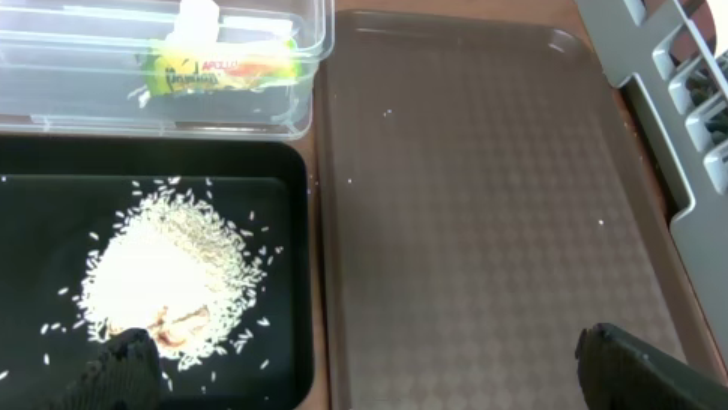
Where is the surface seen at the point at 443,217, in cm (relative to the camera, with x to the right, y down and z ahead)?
(6.6, 0.9, 40.4)

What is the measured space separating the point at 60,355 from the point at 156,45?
0.678 ft

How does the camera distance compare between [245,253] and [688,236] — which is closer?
[245,253]

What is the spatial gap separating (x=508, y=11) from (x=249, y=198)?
36.0cm

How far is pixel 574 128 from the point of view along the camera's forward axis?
0.472 meters

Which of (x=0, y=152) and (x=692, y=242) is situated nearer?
(x=0, y=152)

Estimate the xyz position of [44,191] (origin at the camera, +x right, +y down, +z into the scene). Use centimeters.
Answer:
(-23.3, -1.0, 35.2)

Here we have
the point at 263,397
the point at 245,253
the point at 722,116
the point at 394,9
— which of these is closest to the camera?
the point at 263,397

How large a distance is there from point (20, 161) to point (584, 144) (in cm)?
47.6

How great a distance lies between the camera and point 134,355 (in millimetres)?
93

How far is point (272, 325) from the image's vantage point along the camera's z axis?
0.343 meters

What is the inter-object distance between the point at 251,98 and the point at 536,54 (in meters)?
0.311

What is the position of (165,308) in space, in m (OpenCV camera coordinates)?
(-0.133, 0.069, 0.332)

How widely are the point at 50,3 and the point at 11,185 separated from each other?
0.175 m

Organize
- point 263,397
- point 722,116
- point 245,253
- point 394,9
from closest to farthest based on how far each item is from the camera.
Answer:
point 263,397 < point 245,253 < point 722,116 < point 394,9

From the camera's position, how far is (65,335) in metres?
0.315

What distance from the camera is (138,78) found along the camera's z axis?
344mm

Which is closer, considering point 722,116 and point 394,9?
point 722,116

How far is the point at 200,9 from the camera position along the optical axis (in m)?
0.400

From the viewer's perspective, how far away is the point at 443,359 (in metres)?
0.355

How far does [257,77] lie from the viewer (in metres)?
0.351

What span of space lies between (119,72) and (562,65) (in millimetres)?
422

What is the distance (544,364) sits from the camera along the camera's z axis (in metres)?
0.367
